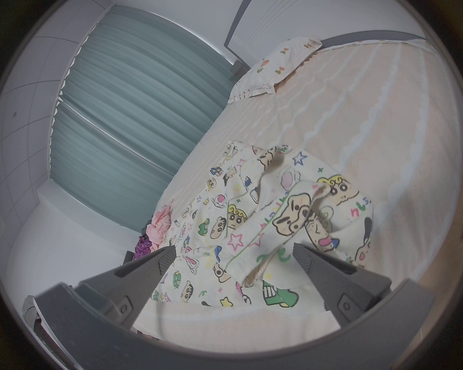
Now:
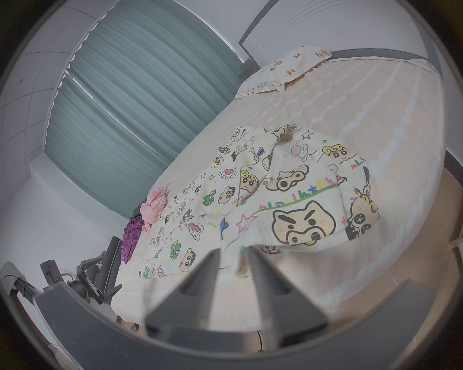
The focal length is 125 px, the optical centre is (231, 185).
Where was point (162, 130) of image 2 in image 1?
[161, 144]
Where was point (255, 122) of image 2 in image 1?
[246, 135]
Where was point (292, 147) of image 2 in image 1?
[283, 175]
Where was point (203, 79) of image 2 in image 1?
[195, 88]
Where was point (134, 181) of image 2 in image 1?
[141, 196]
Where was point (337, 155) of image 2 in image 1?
[335, 191]
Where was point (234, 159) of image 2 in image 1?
[225, 183]
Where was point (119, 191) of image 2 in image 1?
[128, 207]
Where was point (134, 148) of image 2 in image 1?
[137, 165]
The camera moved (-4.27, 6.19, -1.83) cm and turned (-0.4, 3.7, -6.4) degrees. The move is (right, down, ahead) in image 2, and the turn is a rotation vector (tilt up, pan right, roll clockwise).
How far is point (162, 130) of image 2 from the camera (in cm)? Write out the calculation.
Match in image 1: (161, 144)
Lens distortion: too large to triangulate
Depth ≈ 143.5 cm
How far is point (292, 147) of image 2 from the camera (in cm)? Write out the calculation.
Match in image 1: (283, 175)
Lens distortion: too large to triangulate
Depth ≈ 21.5 cm
